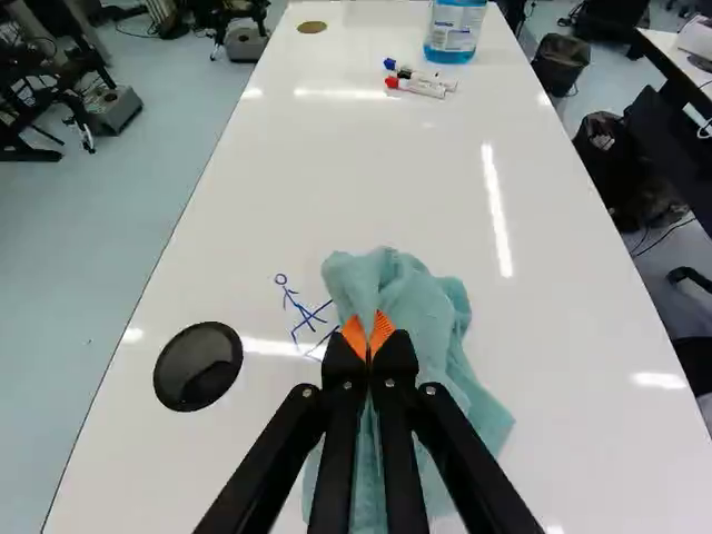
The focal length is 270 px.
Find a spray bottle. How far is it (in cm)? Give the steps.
Location: (455, 32)
Opposite edges: (428, 25), (478, 34)
Size in the image = √((478 - 428)² + (34 - 25)²) = 51 px
Physical size ≈ 10.4 cm
Distance = focal length · physical size / size in the image = 270 · 10.4 / 51 = 55.1 cm
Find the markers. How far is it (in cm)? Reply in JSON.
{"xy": [428, 85], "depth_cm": 50.2}
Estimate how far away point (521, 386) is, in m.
0.261
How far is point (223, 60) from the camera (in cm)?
215.3
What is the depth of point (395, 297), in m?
0.182
